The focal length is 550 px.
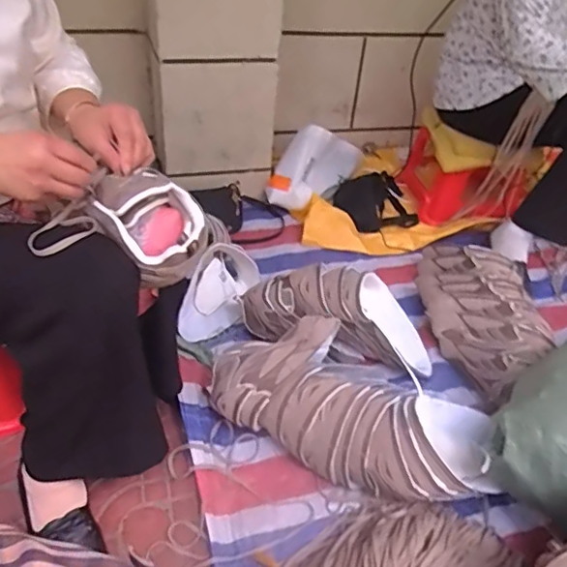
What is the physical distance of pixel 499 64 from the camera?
1.362m

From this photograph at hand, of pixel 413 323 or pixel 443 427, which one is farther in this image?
pixel 413 323

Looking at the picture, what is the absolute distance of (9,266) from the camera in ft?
2.071

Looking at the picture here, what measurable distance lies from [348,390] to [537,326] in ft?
1.417

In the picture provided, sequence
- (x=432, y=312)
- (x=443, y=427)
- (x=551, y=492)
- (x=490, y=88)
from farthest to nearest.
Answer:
(x=490, y=88) > (x=432, y=312) > (x=443, y=427) > (x=551, y=492)

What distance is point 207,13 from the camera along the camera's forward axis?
131.9cm

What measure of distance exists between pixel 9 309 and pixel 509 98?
123.0 cm

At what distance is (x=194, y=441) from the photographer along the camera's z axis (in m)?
0.967

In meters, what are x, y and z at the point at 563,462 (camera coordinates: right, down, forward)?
(0.415, 0.265, 0.815)

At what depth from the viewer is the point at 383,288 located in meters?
1.282

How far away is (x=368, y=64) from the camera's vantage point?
174.5 cm

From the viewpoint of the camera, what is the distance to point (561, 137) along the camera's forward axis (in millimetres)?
1323

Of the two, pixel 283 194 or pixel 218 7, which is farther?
pixel 283 194

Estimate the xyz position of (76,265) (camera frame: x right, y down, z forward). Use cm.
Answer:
(-24.1, -2.1, 64.1)

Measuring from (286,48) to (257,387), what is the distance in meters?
1.119

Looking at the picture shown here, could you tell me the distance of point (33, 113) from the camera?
77.3 cm

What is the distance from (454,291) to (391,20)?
1050 millimetres

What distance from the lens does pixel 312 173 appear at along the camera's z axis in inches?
61.38

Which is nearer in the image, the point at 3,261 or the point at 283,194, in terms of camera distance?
the point at 3,261

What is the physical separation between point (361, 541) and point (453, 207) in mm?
1068

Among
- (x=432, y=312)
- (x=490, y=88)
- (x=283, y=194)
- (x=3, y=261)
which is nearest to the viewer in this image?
(x=3, y=261)

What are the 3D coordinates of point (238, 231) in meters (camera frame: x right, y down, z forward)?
(-0.127, -0.146, 1.553)

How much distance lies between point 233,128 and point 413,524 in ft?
3.532
